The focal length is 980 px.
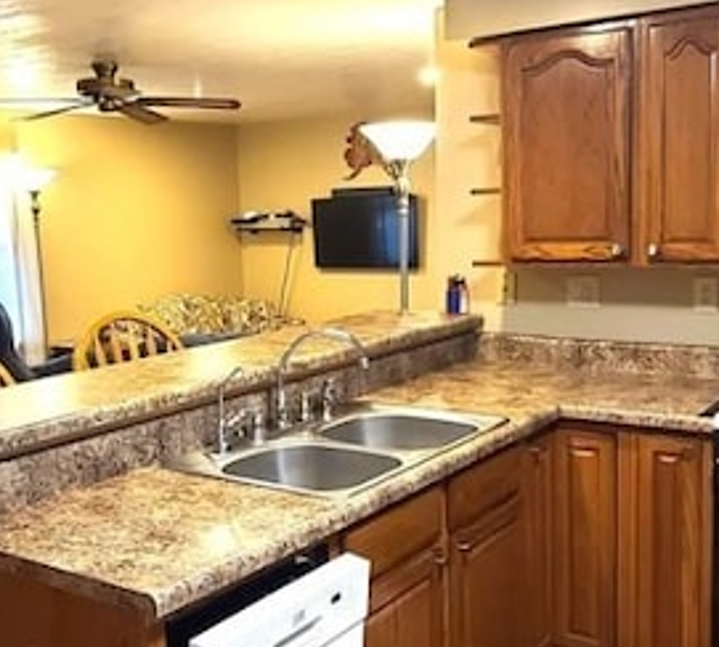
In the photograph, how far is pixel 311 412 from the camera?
276 centimetres

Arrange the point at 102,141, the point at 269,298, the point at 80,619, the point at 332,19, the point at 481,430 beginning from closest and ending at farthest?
the point at 80,619 → the point at 481,430 → the point at 332,19 → the point at 102,141 → the point at 269,298

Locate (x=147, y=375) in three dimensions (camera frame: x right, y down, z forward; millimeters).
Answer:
(-567, 142, 2578)

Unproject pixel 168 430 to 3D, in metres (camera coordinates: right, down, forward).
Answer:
(-0.46, 0.26, 2.33)

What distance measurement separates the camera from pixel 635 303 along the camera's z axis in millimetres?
3432

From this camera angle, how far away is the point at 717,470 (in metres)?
2.66

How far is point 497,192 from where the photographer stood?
360 centimetres

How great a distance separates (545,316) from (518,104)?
0.78m

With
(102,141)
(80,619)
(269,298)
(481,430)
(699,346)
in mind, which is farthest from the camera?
(269,298)

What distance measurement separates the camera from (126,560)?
164 cm

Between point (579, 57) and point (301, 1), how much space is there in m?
1.06

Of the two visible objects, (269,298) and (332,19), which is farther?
(269,298)

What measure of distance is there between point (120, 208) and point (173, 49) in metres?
2.84

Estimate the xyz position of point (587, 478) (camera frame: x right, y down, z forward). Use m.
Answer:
(0.68, 0.47, 2.91)

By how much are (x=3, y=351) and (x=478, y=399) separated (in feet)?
11.0

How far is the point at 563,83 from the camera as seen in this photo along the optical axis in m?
3.23

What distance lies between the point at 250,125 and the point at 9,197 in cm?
239

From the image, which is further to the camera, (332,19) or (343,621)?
(332,19)

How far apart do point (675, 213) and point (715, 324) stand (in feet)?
1.48

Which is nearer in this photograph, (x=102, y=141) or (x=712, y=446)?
(x=712, y=446)

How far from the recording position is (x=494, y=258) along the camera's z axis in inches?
144

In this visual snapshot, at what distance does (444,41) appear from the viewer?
3597 millimetres

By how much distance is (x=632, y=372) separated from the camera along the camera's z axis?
3401 millimetres
